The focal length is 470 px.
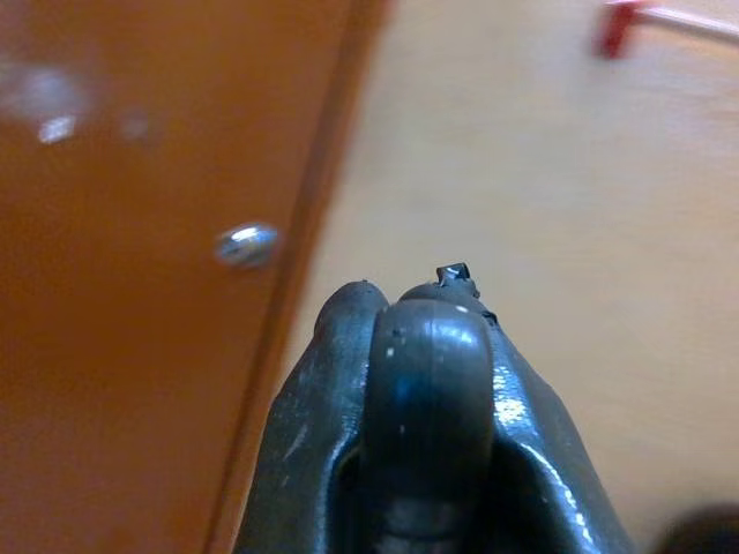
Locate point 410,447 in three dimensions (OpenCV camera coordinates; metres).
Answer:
(0.004, 0.021, 0.057)

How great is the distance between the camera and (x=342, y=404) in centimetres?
6.2

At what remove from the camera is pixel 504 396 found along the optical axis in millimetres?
62

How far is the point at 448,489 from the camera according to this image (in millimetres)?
58

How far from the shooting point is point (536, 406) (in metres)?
0.063

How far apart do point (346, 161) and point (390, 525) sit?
574mm

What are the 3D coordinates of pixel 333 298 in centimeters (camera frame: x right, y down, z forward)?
(-0.7, 0.5, 8.4)

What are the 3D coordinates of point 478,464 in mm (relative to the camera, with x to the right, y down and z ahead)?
(13, 24, 58)

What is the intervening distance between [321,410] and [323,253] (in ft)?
1.858

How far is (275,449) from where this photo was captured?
0.198 ft

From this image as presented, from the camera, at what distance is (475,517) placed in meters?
0.060

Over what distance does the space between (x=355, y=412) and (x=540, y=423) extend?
0.95 inches

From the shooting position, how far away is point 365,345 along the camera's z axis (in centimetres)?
6.8

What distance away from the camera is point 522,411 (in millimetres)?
62

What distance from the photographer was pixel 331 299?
0.278ft

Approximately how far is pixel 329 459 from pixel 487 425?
2.0cm
